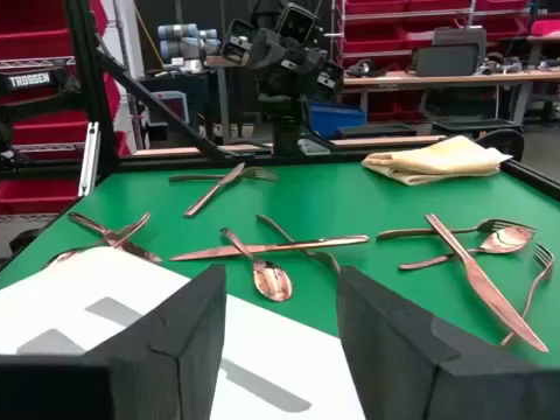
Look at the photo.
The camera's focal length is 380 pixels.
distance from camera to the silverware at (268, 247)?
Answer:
1.4 ft.
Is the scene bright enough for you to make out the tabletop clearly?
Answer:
Yes, it is well lit.
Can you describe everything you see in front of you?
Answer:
I see a green work surface with copper-coloured forks, knives and spoons scattered in loose groups, a folded pale yellow cloth at the back right and a white sheet in the front left. My dark gripper fingers are at the bottom of the view. Behind the table there is robotic equipment, a workbench and shelves of red bins.
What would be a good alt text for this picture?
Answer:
Copper-coloured cutlery scattered across a green tabletop in a robotics workspace.
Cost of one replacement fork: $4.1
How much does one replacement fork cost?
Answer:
$4.1
